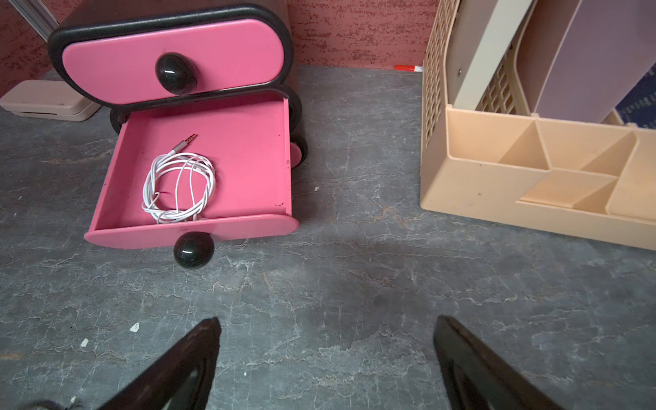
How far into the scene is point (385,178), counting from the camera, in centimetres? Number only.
31.6

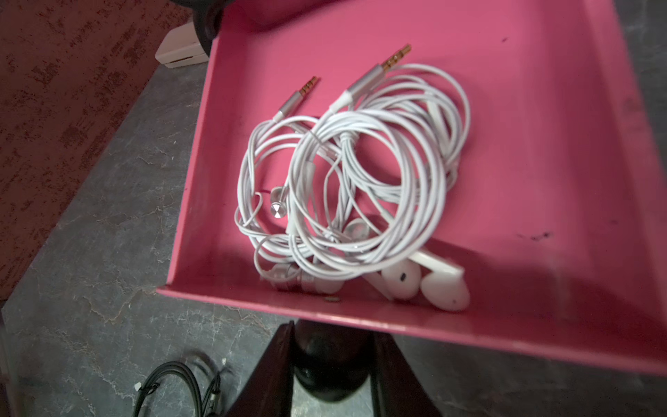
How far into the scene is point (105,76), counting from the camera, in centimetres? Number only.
49.1

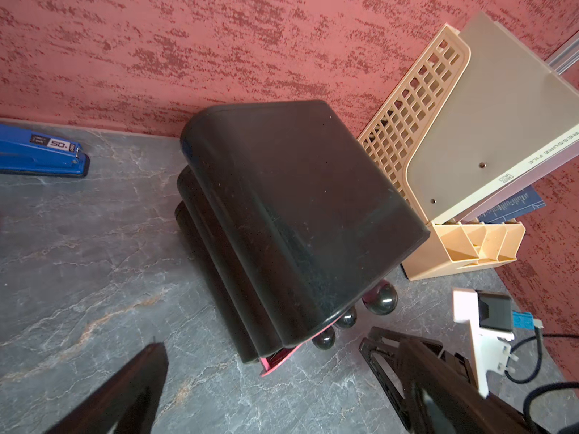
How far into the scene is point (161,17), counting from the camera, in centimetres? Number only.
29.6

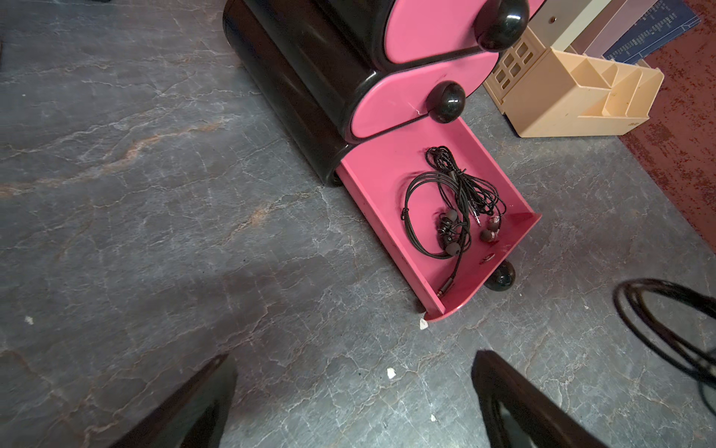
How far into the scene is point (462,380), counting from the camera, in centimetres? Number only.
21.2

